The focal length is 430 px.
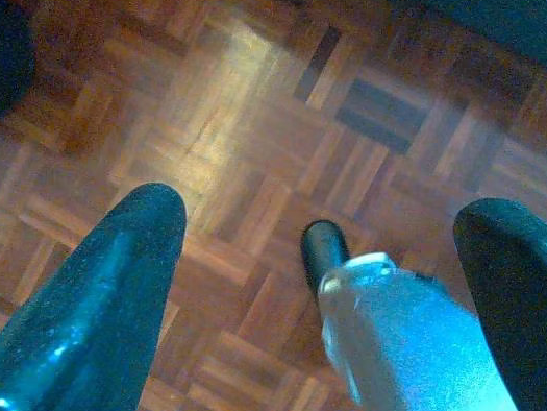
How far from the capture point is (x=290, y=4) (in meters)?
0.65

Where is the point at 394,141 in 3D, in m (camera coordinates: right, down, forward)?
(0.186, -0.099, 0.649)

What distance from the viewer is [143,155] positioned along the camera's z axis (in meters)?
0.66

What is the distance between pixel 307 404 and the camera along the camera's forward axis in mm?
653

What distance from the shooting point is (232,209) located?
658 mm

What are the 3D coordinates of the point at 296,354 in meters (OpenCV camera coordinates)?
(0.034, 0.230, 0.654)

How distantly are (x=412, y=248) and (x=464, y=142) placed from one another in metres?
0.18

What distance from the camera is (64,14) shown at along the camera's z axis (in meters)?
0.67

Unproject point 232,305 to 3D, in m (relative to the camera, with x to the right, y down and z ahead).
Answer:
(-0.065, 0.155, 0.658)

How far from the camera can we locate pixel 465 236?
0.322 feet

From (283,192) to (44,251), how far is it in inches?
15.24

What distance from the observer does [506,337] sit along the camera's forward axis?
0.08 m

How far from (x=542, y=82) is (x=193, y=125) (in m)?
0.55

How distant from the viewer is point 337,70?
2.135 feet

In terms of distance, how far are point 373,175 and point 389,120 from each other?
9.0cm

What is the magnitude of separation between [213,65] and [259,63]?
0.07 metres

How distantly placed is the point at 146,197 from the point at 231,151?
0.57 m

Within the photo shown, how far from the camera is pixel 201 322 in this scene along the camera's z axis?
2.167 ft
